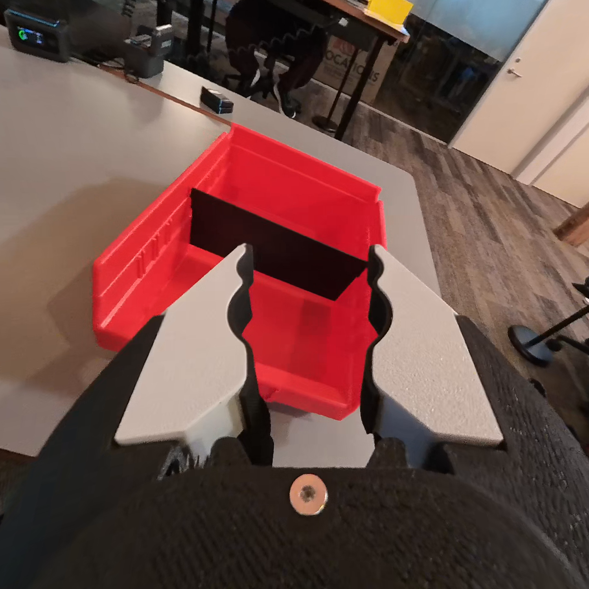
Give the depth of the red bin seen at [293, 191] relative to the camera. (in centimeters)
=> 43.7 cm
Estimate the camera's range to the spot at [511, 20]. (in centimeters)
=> 279.4 cm
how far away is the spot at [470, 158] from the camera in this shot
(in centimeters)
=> 369.2 cm
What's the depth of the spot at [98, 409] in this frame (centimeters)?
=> 7.1 cm
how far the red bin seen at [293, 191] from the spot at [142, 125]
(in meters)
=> 0.282 m
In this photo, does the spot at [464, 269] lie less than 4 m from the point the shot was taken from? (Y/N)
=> Y
